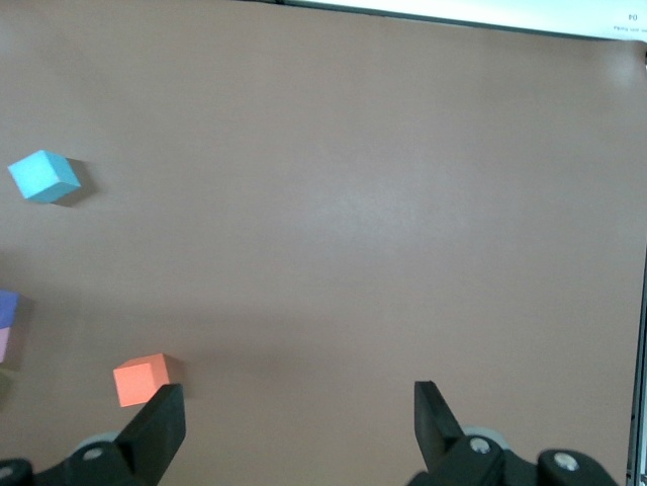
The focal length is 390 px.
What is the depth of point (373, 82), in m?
0.698
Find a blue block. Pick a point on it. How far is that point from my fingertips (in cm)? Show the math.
Where the fingertips would meet: at (299, 387), depth ≈ 16.4 cm
Blue block: at (43, 176), depth ≈ 62.1 cm
Forward = object depth − fingertip depth = 62.1 − 16.4 = 45.7 cm
Right of the fingertips ≈ -44.1 cm
Down from the fingertips ≈ -16.9 cm
Distance = √(forward² + right² + down²) = √(45.7² + (-44.1)² + (-16.9)²) = 65.7 cm
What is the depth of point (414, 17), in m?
0.707
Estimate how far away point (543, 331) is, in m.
0.706
